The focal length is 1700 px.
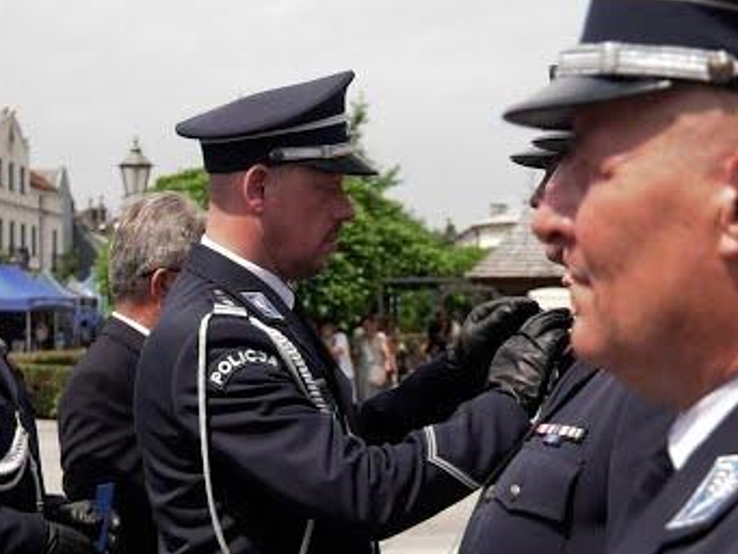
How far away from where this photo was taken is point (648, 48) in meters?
1.48

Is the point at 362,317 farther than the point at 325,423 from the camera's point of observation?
Yes

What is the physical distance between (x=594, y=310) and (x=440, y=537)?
1011cm

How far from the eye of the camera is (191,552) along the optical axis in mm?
3173

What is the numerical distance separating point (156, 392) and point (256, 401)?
0.97 feet

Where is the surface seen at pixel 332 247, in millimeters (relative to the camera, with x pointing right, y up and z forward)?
(-75, 59, 3468)

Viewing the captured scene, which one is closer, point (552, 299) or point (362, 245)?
point (552, 299)

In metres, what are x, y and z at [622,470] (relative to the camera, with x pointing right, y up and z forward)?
(0.37, -0.28, 2.46)

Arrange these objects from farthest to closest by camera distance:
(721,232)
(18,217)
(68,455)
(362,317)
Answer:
1. (18,217)
2. (362,317)
3. (68,455)
4. (721,232)

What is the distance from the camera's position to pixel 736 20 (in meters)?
1.48

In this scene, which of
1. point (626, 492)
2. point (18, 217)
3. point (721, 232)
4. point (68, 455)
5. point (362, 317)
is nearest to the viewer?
point (721, 232)

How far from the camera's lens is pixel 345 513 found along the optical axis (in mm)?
2903

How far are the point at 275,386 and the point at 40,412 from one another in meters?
21.3

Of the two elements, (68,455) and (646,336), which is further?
(68,455)

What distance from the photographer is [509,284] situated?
25.7 ft

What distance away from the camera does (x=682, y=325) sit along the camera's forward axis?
4.87 ft

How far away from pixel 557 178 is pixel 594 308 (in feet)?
0.44

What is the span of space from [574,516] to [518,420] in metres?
0.38

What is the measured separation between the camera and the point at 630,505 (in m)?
1.87

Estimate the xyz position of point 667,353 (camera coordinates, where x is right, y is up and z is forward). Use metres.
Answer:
(0.27, -0.07, 1.51)

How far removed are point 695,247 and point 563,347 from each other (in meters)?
1.78

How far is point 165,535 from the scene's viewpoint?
129 inches

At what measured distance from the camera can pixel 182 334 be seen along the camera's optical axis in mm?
3171
